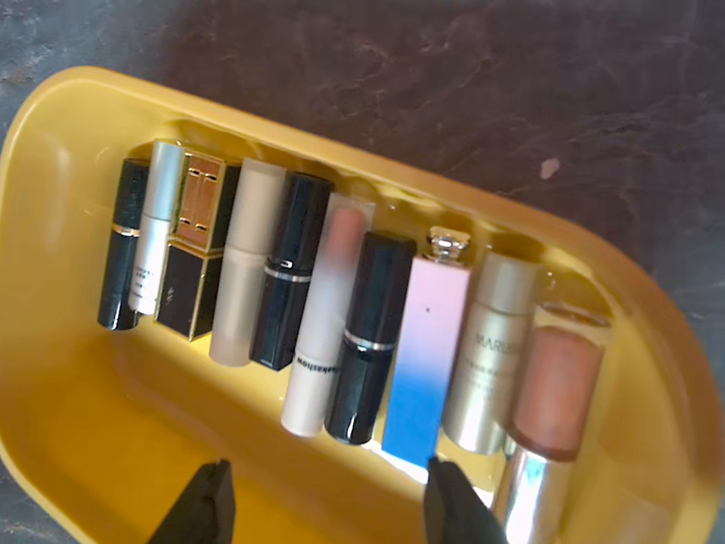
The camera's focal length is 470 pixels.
To be in line with the lipstick near (371, 333), the fingertips should slide 0.017 meters to the right.
Counting only the direction the gripper points, the lipstick near (371, 333) is ahead of the jaw tips by 0.077 meters.
